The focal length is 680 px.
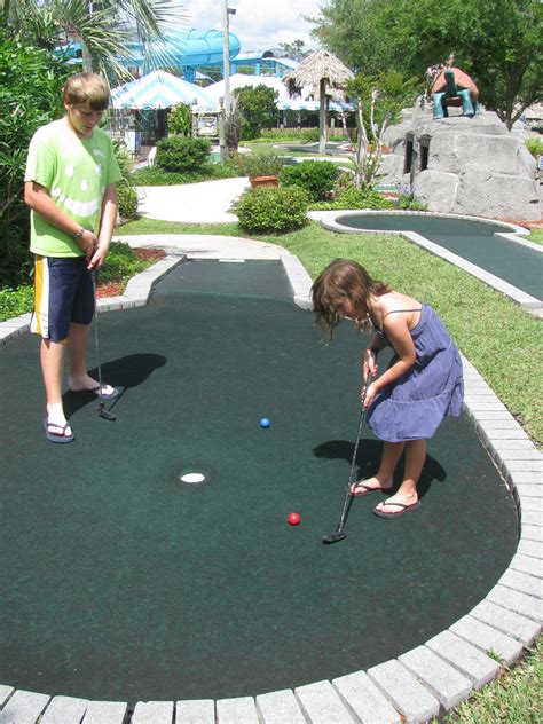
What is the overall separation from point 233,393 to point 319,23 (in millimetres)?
44222

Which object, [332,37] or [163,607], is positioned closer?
[163,607]

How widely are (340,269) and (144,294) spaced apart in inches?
161

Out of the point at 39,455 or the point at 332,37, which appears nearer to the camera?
the point at 39,455

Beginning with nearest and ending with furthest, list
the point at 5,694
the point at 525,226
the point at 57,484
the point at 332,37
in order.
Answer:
the point at 5,694 → the point at 57,484 → the point at 525,226 → the point at 332,37

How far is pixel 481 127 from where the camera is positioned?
14.0 meters

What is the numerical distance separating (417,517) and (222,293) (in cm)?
428

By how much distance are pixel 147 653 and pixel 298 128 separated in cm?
5013

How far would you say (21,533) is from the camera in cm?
288

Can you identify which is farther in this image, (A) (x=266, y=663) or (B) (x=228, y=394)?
(B) (x=228, y=394)

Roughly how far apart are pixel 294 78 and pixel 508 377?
2725cm

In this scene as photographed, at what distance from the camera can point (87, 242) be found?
12.0 ft

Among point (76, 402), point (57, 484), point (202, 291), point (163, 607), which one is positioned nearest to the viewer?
point (163, 607)

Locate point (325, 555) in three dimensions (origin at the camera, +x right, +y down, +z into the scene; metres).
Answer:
(0.22, 0.79, 2.79)

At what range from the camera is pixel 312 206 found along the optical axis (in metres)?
13.2

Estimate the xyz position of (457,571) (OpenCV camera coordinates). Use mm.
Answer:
(740, 831, 2705)

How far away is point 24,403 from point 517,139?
12424 millimetres

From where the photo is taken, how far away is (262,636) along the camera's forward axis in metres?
2.33

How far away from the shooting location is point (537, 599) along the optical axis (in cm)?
248

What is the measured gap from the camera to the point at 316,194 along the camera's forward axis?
1399 cm

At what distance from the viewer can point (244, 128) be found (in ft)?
121

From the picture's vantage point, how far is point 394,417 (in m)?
2.97

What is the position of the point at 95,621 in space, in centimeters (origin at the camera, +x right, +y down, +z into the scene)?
(-62, 91, 238)
